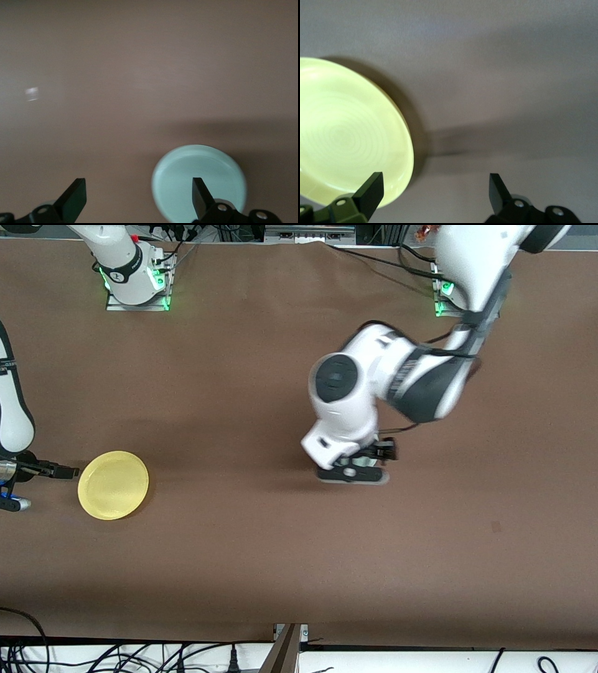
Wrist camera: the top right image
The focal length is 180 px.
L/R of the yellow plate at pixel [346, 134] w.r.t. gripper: left
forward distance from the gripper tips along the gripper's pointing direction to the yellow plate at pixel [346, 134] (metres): 0.040
